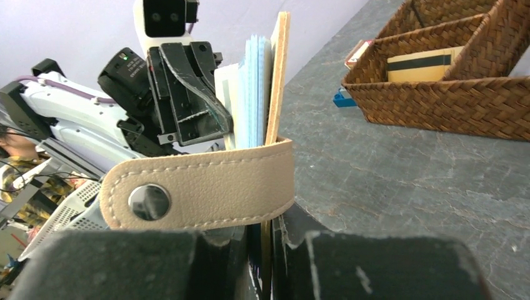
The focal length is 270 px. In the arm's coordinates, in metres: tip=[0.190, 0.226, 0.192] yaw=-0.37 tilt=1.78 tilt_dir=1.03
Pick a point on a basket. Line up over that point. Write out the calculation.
Basket: pixel (420, 14)
Spot straight below the gripper: below the image
Error right in the image ~ 0.209 m
Error up in the image ~ 0.352 m
Image right, in the arm's axes = (cos(yaw), sin(yaw)) = (cos(-0.37), sin(-0.37)) = (0.932, -0.362)
Image up, in the arm's axes = (-sin(yaw), cos(yaw)) = (0.362, 0.932)
Move = error right * image right + error up * image up = 0.209 * (0.932, -0.362) + 0.352 * (0.362, 0.932) = (0.322, 0.252) m
New position = tip + move = (0.190, 0.226) + (0.322, 0.252) = (0.512, 0.478) m
Length of the move = sqrt(0.322**2 + 0.252**2) = 0.409 m
Already lined up (within 0.02 m)? 0.409 >= 0.02, so no
